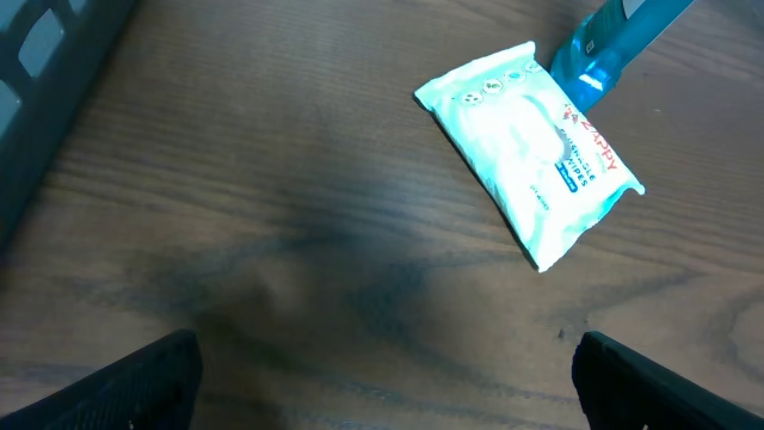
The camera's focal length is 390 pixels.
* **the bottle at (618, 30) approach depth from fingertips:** 0.172 meters
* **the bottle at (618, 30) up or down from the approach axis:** up
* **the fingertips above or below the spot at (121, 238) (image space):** below
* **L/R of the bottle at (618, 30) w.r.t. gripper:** right
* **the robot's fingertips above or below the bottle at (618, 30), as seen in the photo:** below
